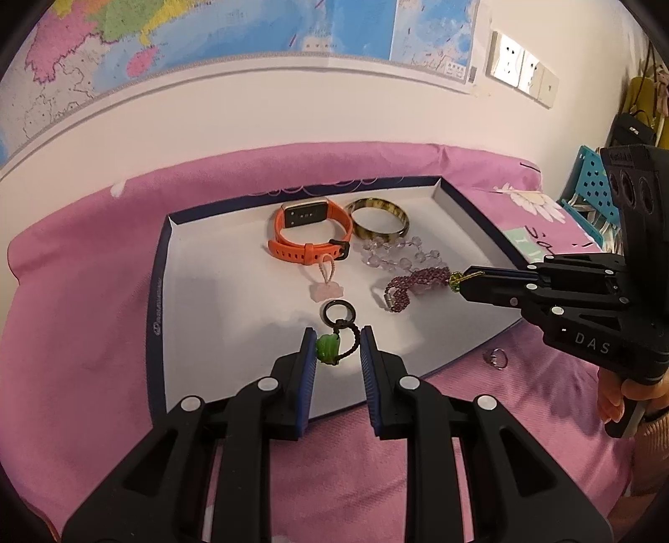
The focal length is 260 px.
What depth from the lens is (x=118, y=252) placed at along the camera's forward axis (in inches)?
7.90

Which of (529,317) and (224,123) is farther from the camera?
(224,123)

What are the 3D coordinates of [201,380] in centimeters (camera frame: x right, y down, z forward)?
(-8.3, 6.8, 13.2)

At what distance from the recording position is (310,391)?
0.287ft

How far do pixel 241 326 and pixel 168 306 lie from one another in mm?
57

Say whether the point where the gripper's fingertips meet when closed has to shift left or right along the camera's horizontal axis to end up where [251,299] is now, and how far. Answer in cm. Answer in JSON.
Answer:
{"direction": "left", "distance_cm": 6.0}

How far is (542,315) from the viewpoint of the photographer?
9.8cm

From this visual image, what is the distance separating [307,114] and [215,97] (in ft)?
0.348

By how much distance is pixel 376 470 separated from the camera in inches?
4.29

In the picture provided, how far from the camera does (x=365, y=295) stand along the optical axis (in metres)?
0.188

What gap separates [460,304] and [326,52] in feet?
0.939

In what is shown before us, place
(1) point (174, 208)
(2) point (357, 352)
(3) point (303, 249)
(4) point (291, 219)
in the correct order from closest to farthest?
(2) point (357, 352)
(3) point (303, 249)
(4) point (291, 219)
(1) point (174, 208)

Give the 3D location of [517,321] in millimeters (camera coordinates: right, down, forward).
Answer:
(154, 44, 178)

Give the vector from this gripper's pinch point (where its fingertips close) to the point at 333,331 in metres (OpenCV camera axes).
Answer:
(-0.002, 0.005, 0.034)

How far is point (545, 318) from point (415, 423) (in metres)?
0.089

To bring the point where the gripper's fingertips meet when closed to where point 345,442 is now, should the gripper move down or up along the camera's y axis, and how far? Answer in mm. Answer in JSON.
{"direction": "down", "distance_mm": 62}

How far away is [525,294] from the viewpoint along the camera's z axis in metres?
0.116

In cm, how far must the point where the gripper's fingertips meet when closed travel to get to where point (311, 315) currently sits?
4.5

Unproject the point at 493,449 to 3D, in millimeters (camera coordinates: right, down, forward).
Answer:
(41, 47, 45)

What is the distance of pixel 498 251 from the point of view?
8.72 inches

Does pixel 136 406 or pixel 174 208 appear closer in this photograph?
pixel 136 406

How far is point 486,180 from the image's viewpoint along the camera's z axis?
0.388 meters

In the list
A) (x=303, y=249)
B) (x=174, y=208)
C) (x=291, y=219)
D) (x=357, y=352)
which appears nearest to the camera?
(x=357, y=352)

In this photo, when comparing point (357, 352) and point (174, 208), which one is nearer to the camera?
point (357, 352)

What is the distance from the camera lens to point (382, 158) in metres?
0.305

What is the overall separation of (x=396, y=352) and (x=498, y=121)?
44.3 centimetres

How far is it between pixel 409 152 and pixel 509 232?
17.1 centimetres
